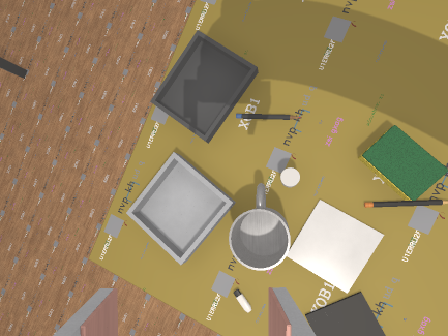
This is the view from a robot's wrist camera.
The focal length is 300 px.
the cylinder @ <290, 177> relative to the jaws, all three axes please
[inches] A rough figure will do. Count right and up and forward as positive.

[5, 2, 12]

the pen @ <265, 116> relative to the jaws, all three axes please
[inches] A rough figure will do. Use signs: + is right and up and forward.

[4, 6, 14]

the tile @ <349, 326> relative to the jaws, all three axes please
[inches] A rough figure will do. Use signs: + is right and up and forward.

[8, -6, 12]

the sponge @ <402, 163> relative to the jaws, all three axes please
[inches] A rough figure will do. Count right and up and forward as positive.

[11, 3, 11]

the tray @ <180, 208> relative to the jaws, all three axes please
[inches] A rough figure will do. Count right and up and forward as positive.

[-2, 0, 15]

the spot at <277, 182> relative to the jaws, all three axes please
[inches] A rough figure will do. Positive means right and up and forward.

[4, 2, 14]

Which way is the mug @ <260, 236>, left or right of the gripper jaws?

right

